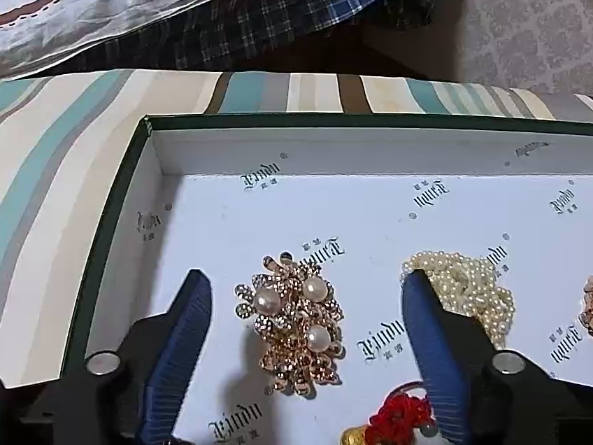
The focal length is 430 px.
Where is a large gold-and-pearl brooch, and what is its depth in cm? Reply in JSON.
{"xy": [298, 327], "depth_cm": 14.7}
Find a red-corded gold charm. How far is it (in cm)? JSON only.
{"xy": [389, 443], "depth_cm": 11.0}
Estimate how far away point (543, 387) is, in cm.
6.4
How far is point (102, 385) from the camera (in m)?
0.067
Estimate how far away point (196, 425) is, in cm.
12.4
